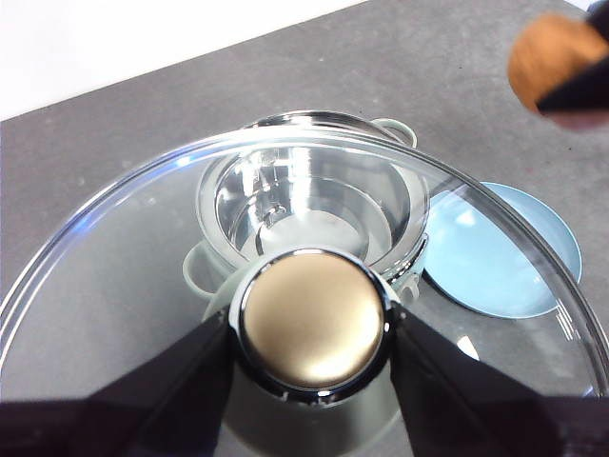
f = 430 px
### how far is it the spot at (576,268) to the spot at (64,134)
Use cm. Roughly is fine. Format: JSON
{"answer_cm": 76}

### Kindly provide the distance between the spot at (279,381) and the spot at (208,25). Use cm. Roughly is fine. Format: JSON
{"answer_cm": 82}

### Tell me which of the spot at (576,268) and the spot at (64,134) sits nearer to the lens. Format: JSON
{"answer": "spot at (576,268)"}

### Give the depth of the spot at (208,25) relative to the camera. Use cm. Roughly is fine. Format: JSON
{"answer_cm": 80}

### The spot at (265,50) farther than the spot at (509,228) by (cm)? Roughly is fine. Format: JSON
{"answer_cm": 65}

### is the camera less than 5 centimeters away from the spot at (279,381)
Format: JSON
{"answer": false}

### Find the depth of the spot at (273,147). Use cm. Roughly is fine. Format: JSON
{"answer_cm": 20}

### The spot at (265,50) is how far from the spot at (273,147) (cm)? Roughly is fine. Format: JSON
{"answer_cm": 70}

